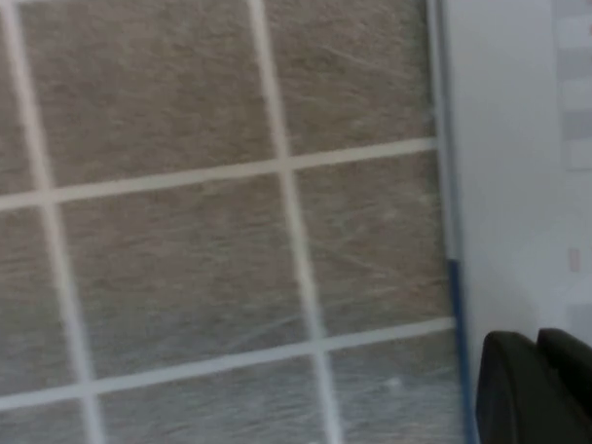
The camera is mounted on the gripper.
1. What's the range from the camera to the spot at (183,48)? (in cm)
About 15.2 cm.
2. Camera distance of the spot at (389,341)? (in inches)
Estimated at 6.1 in.
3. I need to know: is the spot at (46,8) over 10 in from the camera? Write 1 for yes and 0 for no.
0
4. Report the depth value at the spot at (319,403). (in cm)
It's roughly 15.2 cm from the lens.
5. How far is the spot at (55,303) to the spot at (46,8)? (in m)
approx 0.073 m
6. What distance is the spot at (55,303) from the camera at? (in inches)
5.8 in, roughly.
